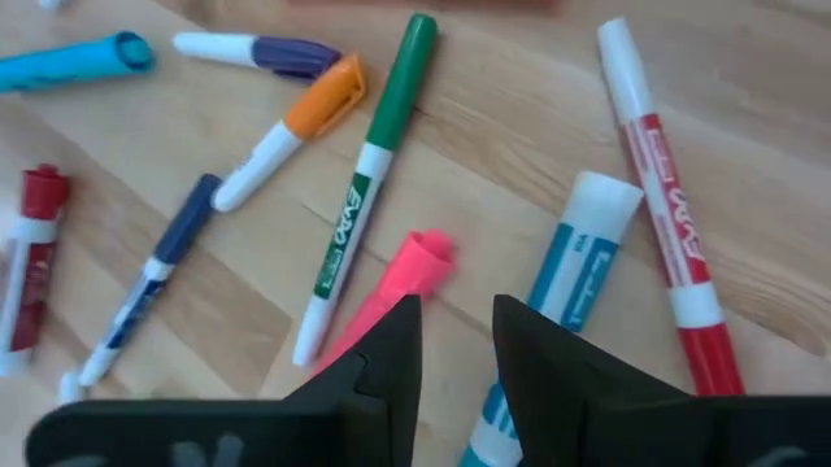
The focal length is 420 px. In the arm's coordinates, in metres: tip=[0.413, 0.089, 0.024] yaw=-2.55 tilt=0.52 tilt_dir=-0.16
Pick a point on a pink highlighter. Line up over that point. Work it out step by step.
Pink highlighter: pixel (420, 267)
Spot straight below the gripper: (489, 287)
Offset right in the image ≈ -0.020 m
Offset up in the image ≈ 0.008 m
Image right, in the arm's axes = (cos(yaw), sin(yaw)) = (cos(-2.55), sin(-2.55)) = (-0.830, -0.558)
Image up, in the arm's axes = (-sin(yaw), cos(yaw)) = (0.558, -0.830)
Move = offset right · image right + offset up · image up = -0.020 · (-0.830, -0.558) + 0.008 · (0.558, -0.830) = (0.021, 0.005) m
New position = tip + move = (0.413, 0.089) + (0.021, 0.005) = (0.434, 0.094) m
Length of the move = √(0.021² + 0.005²) = 0.022 m
Lined up already (within 0.02 m)? 0.022 ≥ 0.02, so no
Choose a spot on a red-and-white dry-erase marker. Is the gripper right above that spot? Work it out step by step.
Red-and-white dry-erase marker: pixel (699, 318)
Spot straight below the gripper: (489, 287)
Offset right in the image ≈ 0.059 m
Offset up in the image ≈ -0.004 m
Image right, in the arm's axes = (cos(yaw), sin(yaw)) = (cos(-2.55), sin(-2.55)) = (-0.830, -0.558)
Image up, in the arm's axes = (-sin(yaw), cos(yaw)) = (0.558, -0.830)
Move = offset right · image right + offset up · image up = 0.059 · (-0.830, -0.558) + (-0.004) · (0.558, -0.830) = (-0.051, -0.030) m
New position = tip + move = (0.413, 0.089) + (-0.051, -0.030) = (0.362, 0.059) m
Length of the move = √((-0.051)² + (-0.030)²) = 0.059 m
Lined up (within 0.02 m)? 0.059 ≥ 0.02, so no
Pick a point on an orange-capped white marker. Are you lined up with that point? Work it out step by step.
Orange-capped white marker: pixel (335, 91)
Spot straight below the gripper: (489, 287)
Offset right in the image ≈ -0.056 m
Offset up in the image ≈ 0.071 m
Image right, in the arm's axes = (cos(yaw), sin(yaw)) = (cos(-2.55), sin(-2.55)) = (-0.830, -0.558)
Image up, in the arm's axes = (-sin(yaw), cos(yaw)) = (0.558, -0.830)
Move = offset right · image right + offset up · image up = -0.056 · (-0.830, -0.558) + 0.071 · (0.558, -0.830) = (0.086, -0.028) m
New position = tip + move = (0.413, 0.089) + (0.086, -0.028) = (0.499, 0.061) m
Length of the move = √(0.086² + (-0.028)²) = 0.090 m
Lined up (within 0.02 m)? 0.090 ≥ 0.02, so no
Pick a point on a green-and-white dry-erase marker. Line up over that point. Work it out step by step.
Green-and-white dry-erase marker: pixel (391, 118)
Spot straight below the gripper: (489, 287)
Offset right in the image ≈ -0.033 m
Offset up in the image ≈ 0.058 m
Image right, in the arm's axes = (cos(yaw), sin(yaw)) = (cos(-2.55), sin(-2.55)) = (-0.830, -0.558)
Image up, in the arm's axes = (-sin(yaw), cos(yaw)) = (0.558, -0.830)
Move = offset right · image right + offset up · image up = -0.033 · (-0.830, -0.558) + 0.058 · (0.558, -0.830) = (0.060, -0.030) m
New position = tip + move = (0.413, 0.089) + (0.060, -0.030) = (0.473, 0.059) m
Length of the move = √(0.060² + (-0.030)²) = 0.067 m
Lined up already (within 0.02 m)? 0.067 ≥ 0.02, so no
